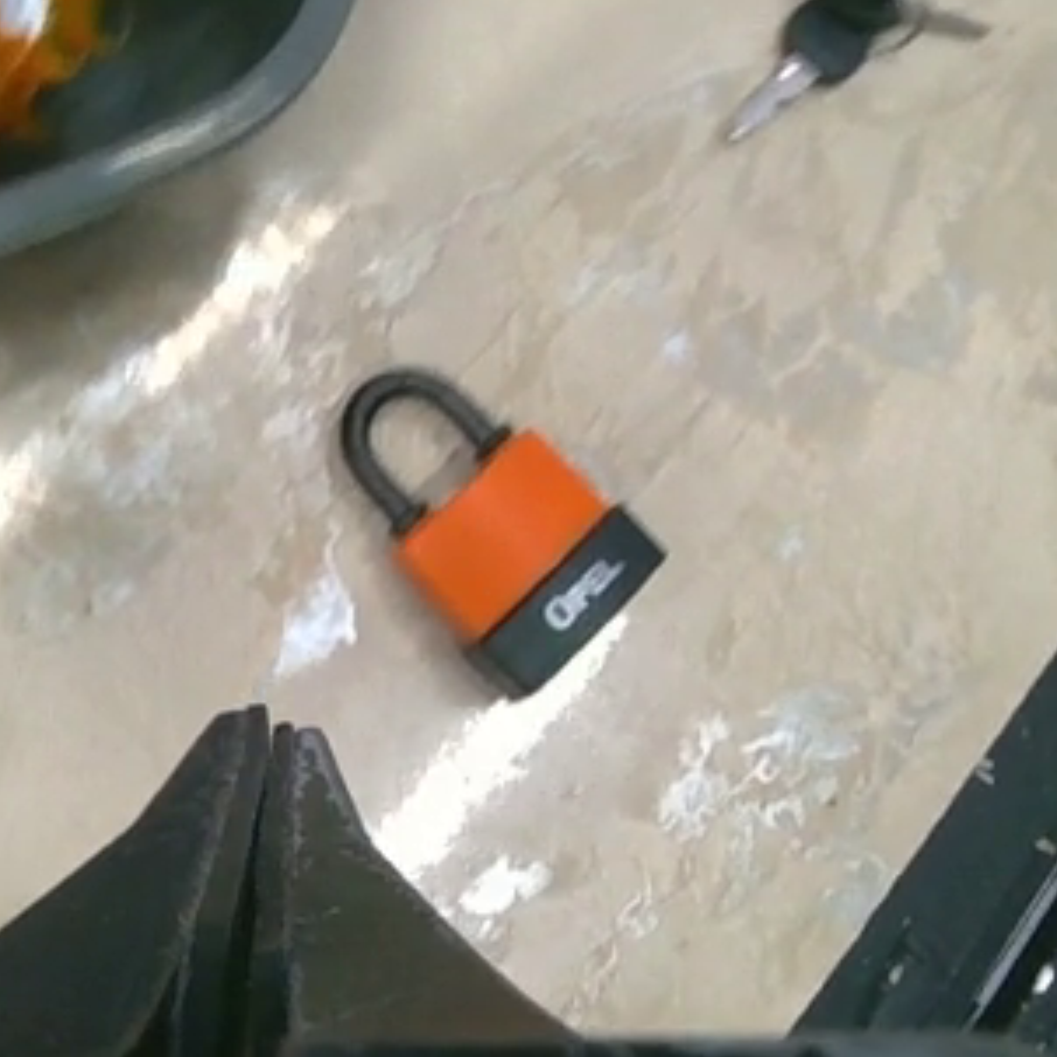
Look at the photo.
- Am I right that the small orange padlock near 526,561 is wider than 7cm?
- no
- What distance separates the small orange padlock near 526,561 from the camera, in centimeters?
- 28.3cm
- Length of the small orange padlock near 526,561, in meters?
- 0.072m
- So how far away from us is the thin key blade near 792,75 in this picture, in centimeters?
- 34.6cm
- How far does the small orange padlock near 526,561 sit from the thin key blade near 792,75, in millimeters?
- 157mm
